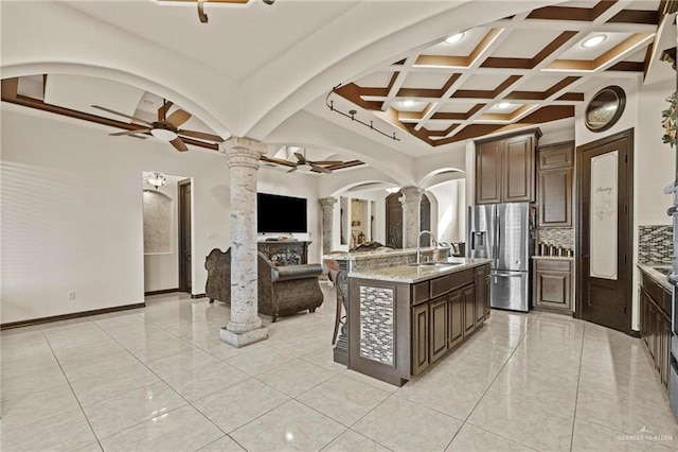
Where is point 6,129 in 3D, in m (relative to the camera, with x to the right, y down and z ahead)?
(-4.52, -1.30, 4.22)

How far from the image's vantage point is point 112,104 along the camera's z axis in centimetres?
414

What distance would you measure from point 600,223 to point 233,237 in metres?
4.71

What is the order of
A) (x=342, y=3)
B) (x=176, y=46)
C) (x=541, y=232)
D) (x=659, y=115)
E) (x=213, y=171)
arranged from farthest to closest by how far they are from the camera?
(x=213, y=171), (x=541, y=232), (x=659, y=115), (x=176, y=46), (x=342, y=3)

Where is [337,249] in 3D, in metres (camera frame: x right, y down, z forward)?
(-0.05, 0.77, 10.00)

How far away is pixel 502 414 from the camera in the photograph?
2146mm

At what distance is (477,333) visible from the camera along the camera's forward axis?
12.5 feet

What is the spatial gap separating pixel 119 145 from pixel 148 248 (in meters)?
2.23

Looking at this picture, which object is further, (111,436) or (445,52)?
(445,52)

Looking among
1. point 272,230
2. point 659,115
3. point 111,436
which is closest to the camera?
point 111,436

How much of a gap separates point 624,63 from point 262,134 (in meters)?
4.19

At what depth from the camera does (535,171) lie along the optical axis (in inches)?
193

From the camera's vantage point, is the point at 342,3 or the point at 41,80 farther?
the point at 41,80

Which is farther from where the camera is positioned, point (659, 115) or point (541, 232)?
point (541, 232)

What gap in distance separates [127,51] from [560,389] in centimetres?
455

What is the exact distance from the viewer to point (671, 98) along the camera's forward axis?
10.4ft

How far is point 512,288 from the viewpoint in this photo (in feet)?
16.0

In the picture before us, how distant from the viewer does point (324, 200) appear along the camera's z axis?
925 centimetres

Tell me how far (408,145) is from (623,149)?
3.11 m

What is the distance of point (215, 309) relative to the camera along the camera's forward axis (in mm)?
5270

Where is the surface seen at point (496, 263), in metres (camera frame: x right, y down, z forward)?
(2.55, 0.61, 5.02)

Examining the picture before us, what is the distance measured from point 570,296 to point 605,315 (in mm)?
550

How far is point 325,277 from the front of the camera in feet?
29.2
